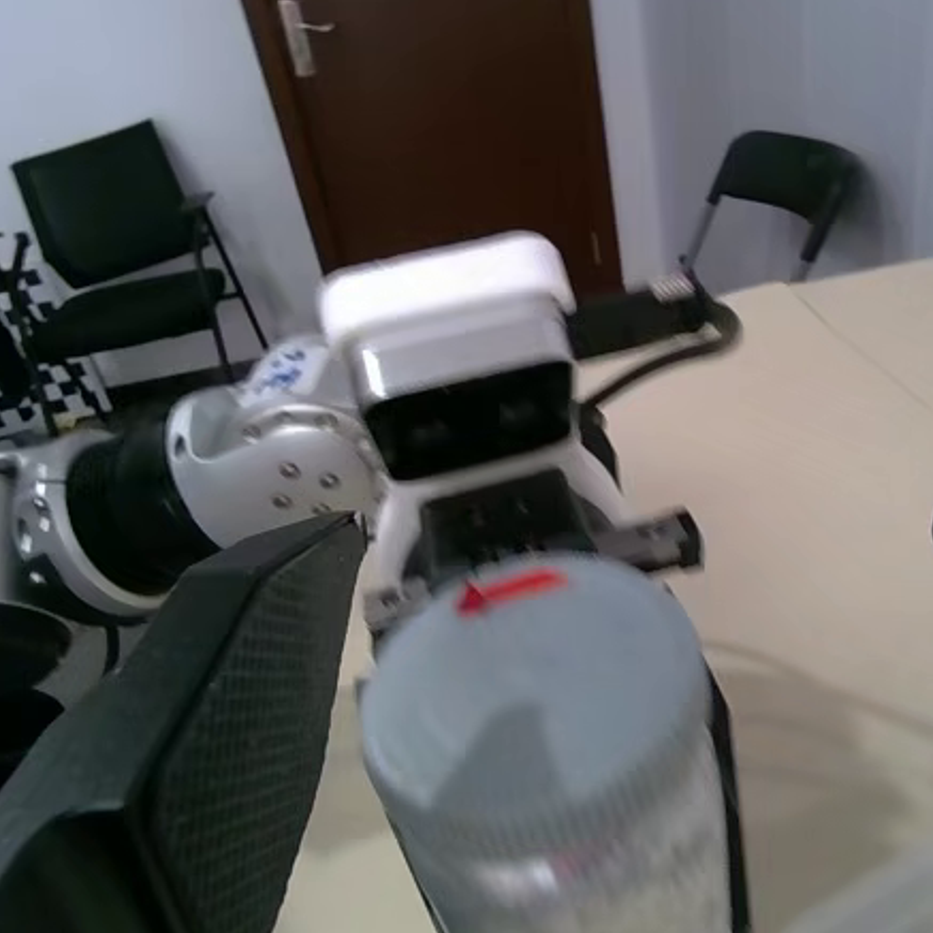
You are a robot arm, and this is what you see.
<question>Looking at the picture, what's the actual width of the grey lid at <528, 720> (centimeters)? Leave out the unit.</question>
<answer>4.8</answer>
